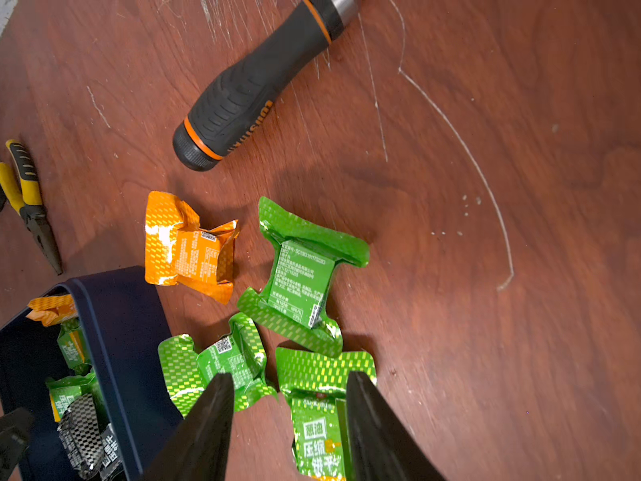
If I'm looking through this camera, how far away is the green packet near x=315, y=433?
Looks like 154 mm.
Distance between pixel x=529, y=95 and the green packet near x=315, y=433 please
Roughly 188 mm in a straight line.
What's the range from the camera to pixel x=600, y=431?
The camera is 128 mm from pixel x=600, y=431.
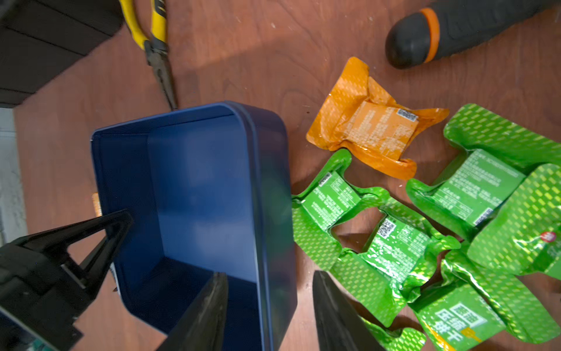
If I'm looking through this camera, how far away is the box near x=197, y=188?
Looks like 229 mm.
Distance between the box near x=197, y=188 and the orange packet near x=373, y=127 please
Roughly 190 mm in a straight line.
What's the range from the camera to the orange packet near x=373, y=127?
The camera is 153 mm from the orange packet near x=373, y=127.
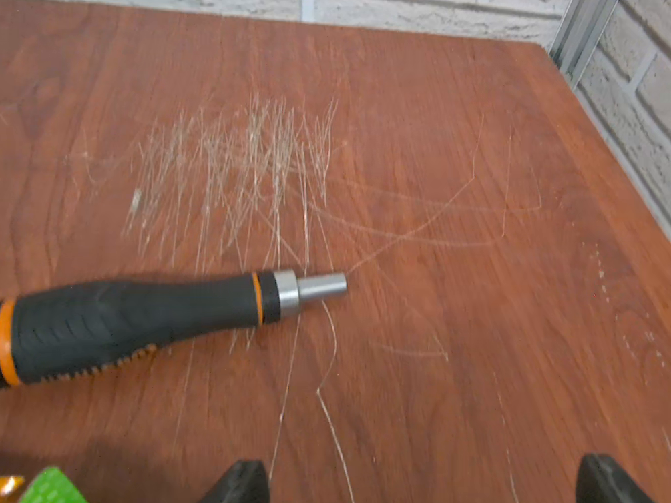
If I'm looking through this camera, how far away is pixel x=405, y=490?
Looks like 191 mm.
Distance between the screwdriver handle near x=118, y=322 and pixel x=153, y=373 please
Roughly 30 mm in a straight line.
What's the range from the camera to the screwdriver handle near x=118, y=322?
The camera is 198 mm from the screwdriver handle near x=118, y=322.
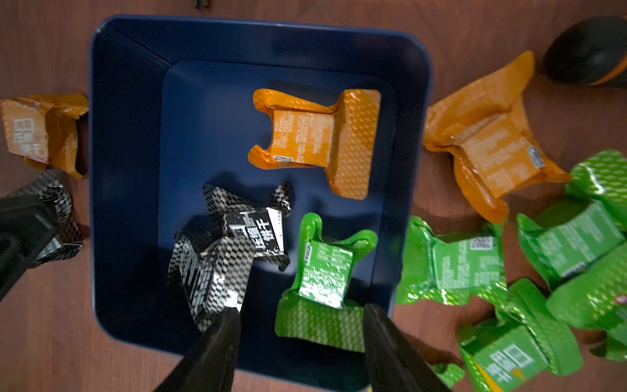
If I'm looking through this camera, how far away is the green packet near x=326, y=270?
Looks like 160 mm.
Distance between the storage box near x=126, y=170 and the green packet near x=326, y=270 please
Roughly 157 mm in a straight line.
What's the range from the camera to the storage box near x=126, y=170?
The camera is 154 mm from the storage box near x=126, y=170.
